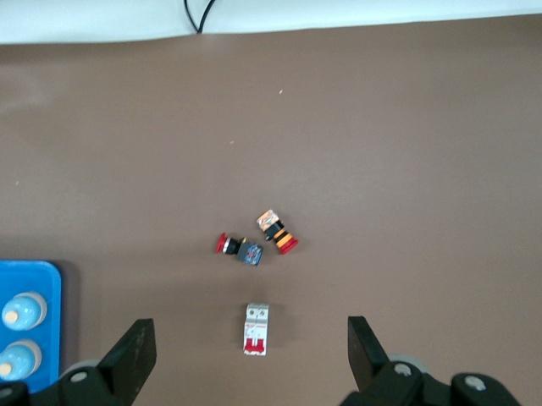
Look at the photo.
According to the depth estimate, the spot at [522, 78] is 0.585 metres from the camera.
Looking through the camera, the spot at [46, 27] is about 0.607 metres away.
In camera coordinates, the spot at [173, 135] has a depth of 0.598 metres.
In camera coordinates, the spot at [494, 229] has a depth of 0.579 metres.
